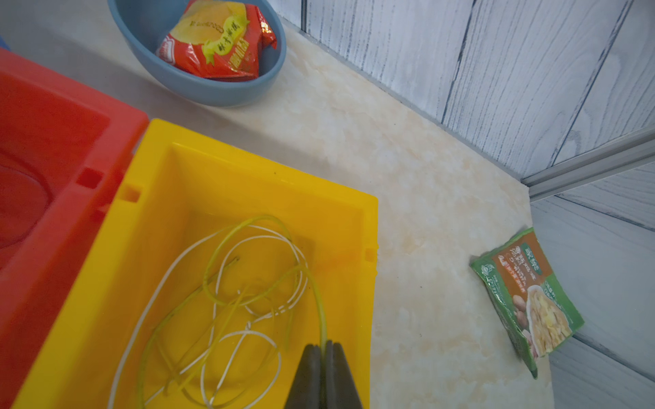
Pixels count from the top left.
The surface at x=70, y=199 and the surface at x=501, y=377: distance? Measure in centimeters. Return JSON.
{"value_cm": 36.3}
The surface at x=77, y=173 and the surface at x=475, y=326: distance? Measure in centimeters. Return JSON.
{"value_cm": 32.8}
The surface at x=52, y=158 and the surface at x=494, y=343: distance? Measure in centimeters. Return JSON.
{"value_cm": 39.3}
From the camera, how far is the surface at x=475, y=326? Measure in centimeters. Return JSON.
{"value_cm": 24.8}
